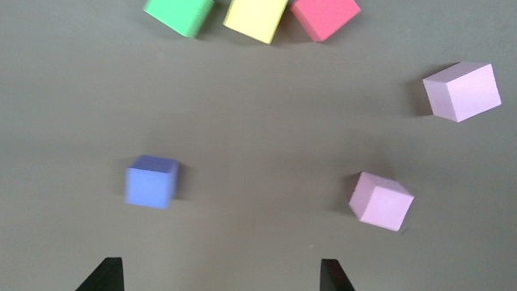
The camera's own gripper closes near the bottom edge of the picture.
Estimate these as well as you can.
Q: fingertips to the yellow block at pixel [255, 9] under 16 cm? Return a boolean.
A: false
Q: Which ways, and how much each, should the gripper shift so its fingertips land on the pink block at pixel [462, 91], in cm? Number only. Use signs: + is right and down and forward.
A: [+30.2, -11.6, +29.0]
Q: how much further forward from the gripper tips to the green block at pixel [177, 3]
(in cm) Number only.
A: 28.2
Q: How far across, left or right, is the pink cube at pixel [379, 203] from the jaws, in cm? Number only. Positive means right.
A: +21.3
Q: How far sideways must you move the gripper to be aligned with the green block at pixel [177, 3], in cm? Number only. Positive means right.
A: -7.4
Q: Compute the distance along the gripper's forward axis from the finger tips to the pink cube at pixel [379, 203]. (in cm) Number only.
A: 33.0
